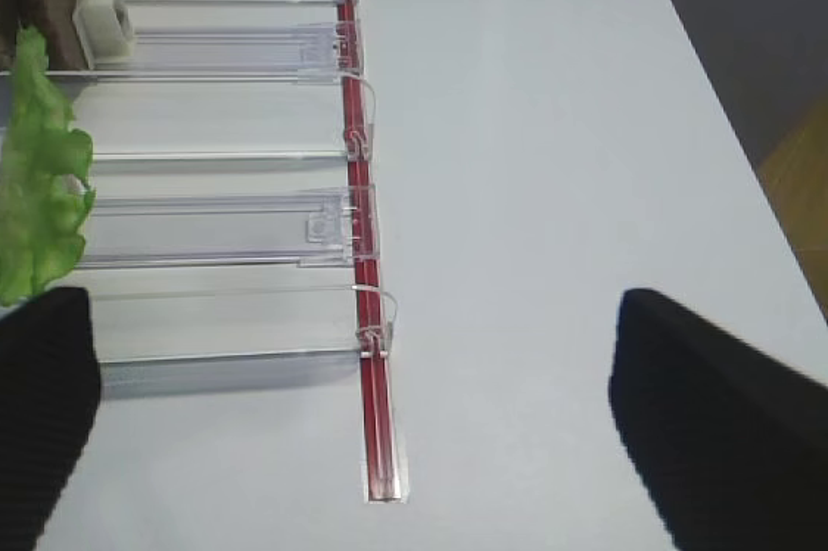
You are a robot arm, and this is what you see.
Question: right of the claw: the lettuce at column 33, row 190? Write 1 for yes and 0 for no.
Answer: 0

Question: What advance is still needed to bring the fingertips level with the lettuce at column 33, row 190?
Answer: 13.4 centimetres

